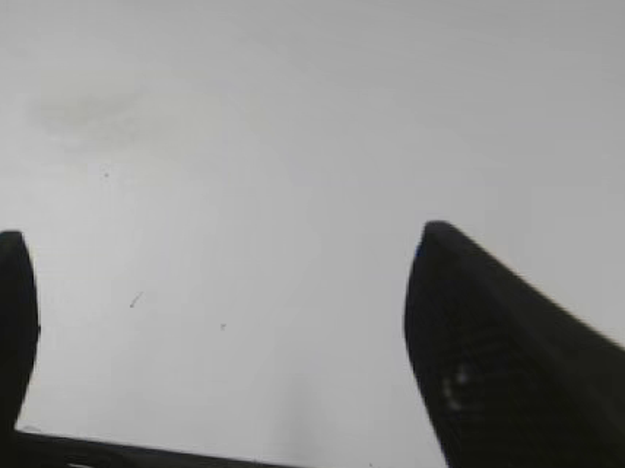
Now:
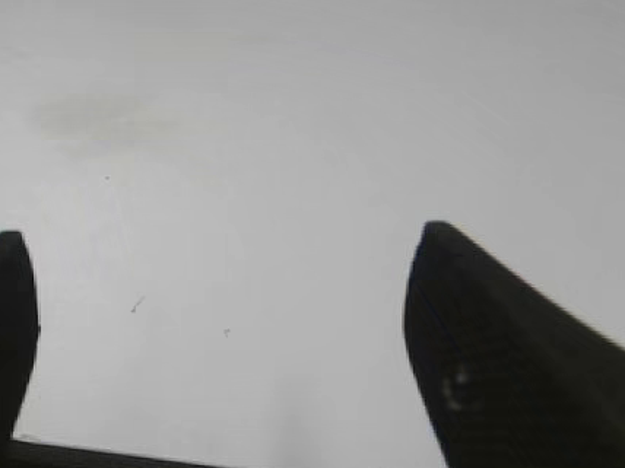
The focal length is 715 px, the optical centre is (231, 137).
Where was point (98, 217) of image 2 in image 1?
[97, 213]
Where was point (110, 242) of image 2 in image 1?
[109, 238]
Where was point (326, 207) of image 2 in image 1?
[321, 203]
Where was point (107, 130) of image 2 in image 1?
[105, 126]
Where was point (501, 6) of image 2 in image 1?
[497, 1]
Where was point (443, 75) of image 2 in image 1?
[437, 70]
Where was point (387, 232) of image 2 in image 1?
[381, 227]
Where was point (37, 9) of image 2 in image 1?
[35, 4]
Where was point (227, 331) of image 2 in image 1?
[223, 325]
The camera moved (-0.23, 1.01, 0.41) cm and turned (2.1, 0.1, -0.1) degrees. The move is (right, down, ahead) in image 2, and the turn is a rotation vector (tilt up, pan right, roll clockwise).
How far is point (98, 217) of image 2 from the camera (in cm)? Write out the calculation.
In image 1: (97, 213)
Lens distortion: small
With the camera's turn undone = (97, 213) rotated by (-2.1, -0.1, 0.1) degrees = (95, 239)
Parallax in y = 239 − 217 = 22 px
Pixels from centre = 239 − 137 = 102 px
Depth = (focal length × move down − pixels from centre × move ahead) ÷ parallax = (715 × 1.01 − 102 × 0.41) ÷ 22 = (722.15 − 41.82) ÷ 22 = 680.33 ÷ 22 = 30.9 cm
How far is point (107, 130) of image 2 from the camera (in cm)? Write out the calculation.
In image 1: (105, 126)
Lens distortion: small
With the camera's turn undone = (105, 126) rotated by (-2.1, -0.1, 0.1) degrees = (104, 152)
Parallax in y = 152 − 130 = 22 px
Pixels from centre = 152 − 137 = 15 px
Depth = (focal length × move down − pixels from centre × move ahead) ÷ parallax = (715 × 1.01 − 15 × 0.41) ÷ 22 = (722.15 − 6.15) ÷ 22 = 716 ÷ 22 = 32.5 cm
